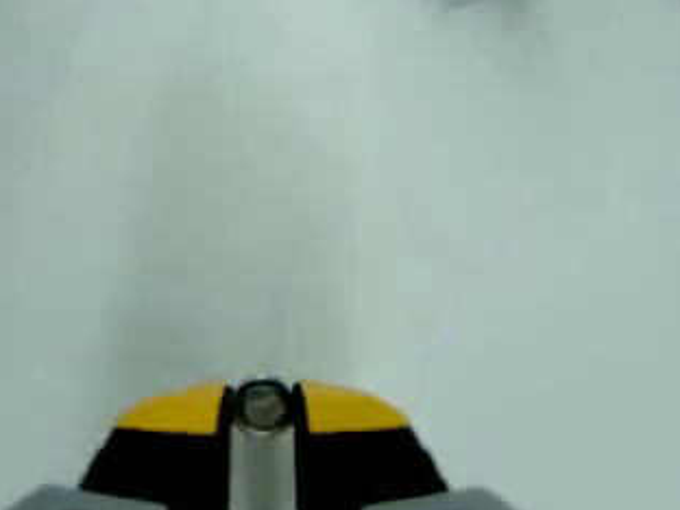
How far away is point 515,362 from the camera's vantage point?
188 mm

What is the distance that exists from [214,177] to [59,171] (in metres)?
0.075

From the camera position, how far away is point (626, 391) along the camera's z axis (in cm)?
19.1

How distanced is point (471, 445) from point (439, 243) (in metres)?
0.089

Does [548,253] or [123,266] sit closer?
[123,266]

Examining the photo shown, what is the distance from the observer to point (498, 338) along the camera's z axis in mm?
190

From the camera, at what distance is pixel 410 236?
0.198m

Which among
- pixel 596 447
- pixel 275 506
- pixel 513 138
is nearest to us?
pixel 275 506

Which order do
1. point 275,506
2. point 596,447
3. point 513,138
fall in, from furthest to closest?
point 513,138, point 596,447, point 275,506

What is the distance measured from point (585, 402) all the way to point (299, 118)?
19.3cm

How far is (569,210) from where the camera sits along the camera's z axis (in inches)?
8.47

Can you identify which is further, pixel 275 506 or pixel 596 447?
pixel 596 447

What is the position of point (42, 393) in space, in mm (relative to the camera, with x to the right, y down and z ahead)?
(-116, 62, 152)

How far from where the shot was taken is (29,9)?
20.4cm

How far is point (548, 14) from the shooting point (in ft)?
0.860

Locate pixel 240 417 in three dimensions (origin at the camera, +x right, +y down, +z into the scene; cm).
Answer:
(-2.4, 4.3, 11.2)

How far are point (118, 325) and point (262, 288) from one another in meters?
0.060

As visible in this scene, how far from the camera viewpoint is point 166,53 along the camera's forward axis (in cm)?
20.7

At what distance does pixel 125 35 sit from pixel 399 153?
0.525 feet

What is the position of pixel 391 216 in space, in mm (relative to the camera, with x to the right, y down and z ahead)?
(22, -16, 199)

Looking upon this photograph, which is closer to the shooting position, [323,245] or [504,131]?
[323,245]

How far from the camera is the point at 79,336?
162 mm

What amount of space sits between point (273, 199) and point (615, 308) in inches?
7.03
